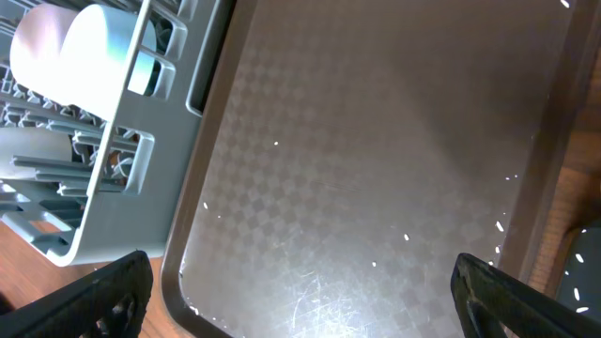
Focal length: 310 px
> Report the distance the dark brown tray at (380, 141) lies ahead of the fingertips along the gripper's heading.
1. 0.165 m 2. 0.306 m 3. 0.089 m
1
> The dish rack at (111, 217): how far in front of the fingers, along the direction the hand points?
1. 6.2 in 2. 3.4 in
1
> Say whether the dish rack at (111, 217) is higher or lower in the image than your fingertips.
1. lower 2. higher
2
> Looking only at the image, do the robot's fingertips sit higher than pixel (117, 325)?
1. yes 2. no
1
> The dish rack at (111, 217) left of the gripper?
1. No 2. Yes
2
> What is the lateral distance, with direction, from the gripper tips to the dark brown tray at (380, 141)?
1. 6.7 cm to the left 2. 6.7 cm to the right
2
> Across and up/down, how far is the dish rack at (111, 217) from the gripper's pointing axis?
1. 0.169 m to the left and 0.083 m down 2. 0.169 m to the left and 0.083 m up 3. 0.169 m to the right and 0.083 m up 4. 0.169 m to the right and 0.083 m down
1
